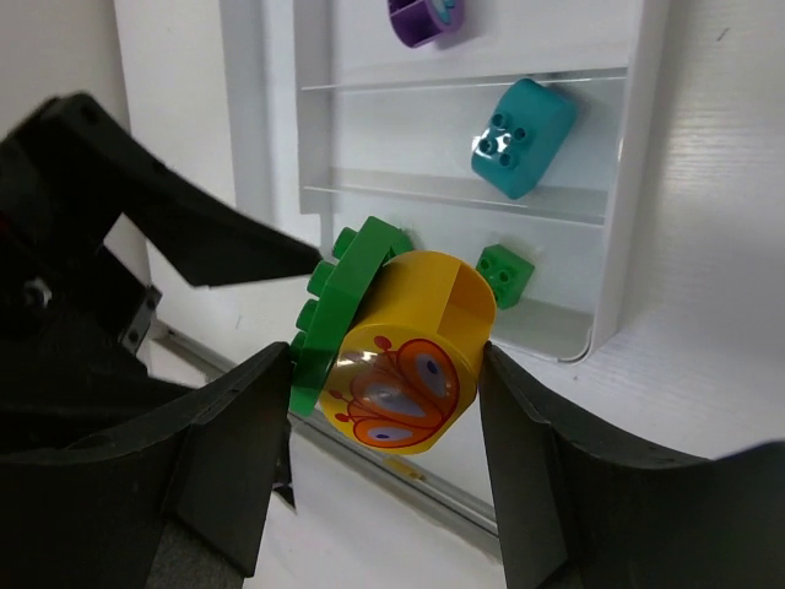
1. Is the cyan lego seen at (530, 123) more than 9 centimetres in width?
No.
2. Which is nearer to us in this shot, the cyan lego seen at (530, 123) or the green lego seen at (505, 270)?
The cyan lego.
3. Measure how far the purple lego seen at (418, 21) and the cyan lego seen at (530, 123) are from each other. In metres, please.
0.106 metres.
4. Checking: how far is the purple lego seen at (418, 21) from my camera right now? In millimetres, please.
302 millimetres.
